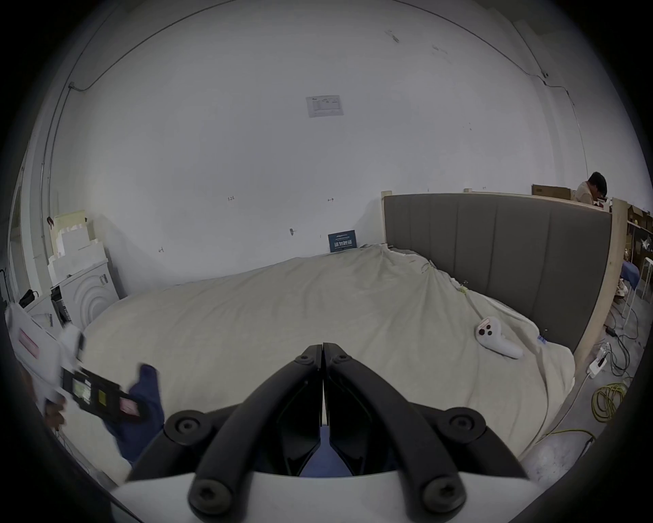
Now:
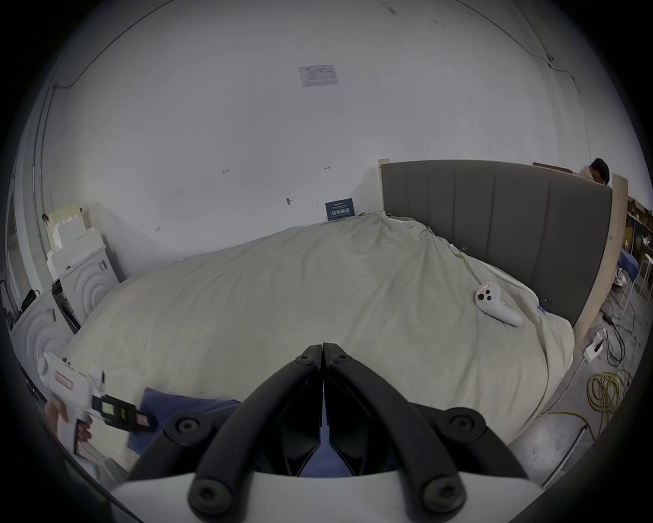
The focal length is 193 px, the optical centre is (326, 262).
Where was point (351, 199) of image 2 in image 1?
[353, 230]
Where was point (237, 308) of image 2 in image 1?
[239, 340]
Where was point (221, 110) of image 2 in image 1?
[229, 137]
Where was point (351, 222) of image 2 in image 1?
[353, 255]
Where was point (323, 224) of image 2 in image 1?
[326, 256]
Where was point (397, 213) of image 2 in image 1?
[399, 246]
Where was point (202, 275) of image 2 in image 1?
[204, 302]
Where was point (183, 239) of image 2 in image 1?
[186, 262]
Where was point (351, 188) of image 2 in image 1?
[354, 220]
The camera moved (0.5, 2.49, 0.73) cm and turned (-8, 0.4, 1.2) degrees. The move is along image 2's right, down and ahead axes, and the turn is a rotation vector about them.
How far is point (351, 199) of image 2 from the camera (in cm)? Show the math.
Same point in image 1: (353, 230)
Lens distortion: small
Without the rotation = (353, 230) rotated by (8, -0.4, -1.2) degrees = (352, 201)
Parallax in y = 201 - 199 = 2 px, too small to triangulate
Estimated depth ≈ 119.8 cm
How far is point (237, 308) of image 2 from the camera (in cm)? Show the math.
Same point in image 1: (239, 340)
Lens distortion: too large to triangulate
Estimated depth ≈ 50.5 cm
